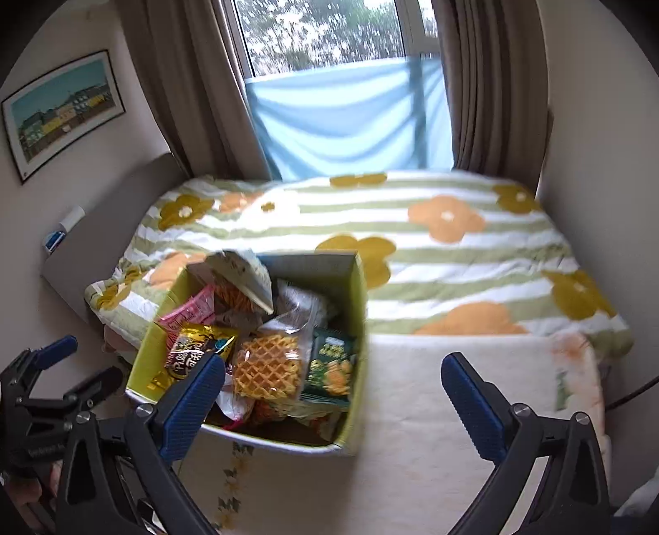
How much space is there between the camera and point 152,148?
1.093 metres

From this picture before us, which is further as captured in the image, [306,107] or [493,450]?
[306,107]

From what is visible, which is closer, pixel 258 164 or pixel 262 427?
pixel 262 427

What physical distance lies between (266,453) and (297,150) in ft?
4.637

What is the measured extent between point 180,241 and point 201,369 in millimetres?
993

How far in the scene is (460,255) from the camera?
693mm

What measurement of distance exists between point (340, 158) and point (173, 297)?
1211 mm

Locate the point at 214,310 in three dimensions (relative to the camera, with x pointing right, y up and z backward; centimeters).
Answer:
(-17.0, -6.1, -34.8)

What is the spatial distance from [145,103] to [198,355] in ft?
5.246

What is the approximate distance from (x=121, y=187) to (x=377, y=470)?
143.5 centimetres

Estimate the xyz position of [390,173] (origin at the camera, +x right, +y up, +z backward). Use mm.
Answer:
(267, 418, -1066)

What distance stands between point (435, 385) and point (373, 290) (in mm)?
383

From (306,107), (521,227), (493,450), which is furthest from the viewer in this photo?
(306,107)

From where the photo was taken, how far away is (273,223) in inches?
37.99

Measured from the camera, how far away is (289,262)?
36.0cm

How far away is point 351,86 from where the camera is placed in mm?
1052

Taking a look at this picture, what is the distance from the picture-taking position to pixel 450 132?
1.092 meters

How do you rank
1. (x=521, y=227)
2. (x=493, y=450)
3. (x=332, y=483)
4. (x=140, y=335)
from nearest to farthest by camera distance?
1. (x=493, y=450)
2. (x=332, y=483)
3. (x=140, y=335)
4. (x=521, y=227)

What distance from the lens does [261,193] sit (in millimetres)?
1140

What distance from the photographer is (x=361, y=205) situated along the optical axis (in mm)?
944

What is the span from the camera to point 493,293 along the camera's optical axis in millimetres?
540

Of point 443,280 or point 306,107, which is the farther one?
point 306,107

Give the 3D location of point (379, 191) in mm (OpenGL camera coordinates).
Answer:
(197, 304, -983)
